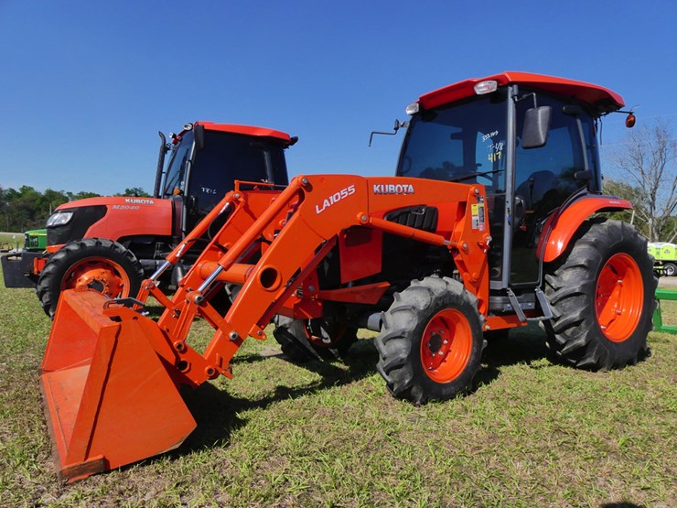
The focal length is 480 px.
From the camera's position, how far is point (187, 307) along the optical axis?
3.08m

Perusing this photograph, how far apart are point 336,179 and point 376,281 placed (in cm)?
122

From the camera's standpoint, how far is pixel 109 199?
23.7ft

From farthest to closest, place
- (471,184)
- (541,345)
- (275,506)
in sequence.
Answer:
1. (541,345)
2. (471,184)
3. (275,506)

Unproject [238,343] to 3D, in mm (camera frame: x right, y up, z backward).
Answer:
(-632, -566, -3027)

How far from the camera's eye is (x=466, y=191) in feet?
13.4

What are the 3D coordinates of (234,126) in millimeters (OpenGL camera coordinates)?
(-1592, 1950, -7352)

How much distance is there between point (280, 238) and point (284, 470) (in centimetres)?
139

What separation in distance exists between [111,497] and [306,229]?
1853mm

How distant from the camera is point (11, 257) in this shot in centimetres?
706

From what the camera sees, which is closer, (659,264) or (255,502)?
(255,502)

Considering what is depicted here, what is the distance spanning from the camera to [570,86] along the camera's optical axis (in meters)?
4.45

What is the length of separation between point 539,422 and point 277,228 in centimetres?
241

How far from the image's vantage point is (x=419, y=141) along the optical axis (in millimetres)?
4891

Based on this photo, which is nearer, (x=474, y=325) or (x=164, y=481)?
(x=164, y=481)

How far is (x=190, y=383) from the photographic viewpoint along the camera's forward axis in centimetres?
290

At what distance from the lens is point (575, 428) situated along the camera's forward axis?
3.12 metres

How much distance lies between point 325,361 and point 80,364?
2.13 metres

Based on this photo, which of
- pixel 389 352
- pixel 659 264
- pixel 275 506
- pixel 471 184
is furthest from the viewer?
pixel 659 264

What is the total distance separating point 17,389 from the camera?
3.67m

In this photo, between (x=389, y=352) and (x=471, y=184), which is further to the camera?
(x=471, y=184)

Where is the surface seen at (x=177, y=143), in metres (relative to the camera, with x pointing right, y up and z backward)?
(-2.53, 1.74, -7.52)

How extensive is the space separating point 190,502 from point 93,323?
44.4 inches
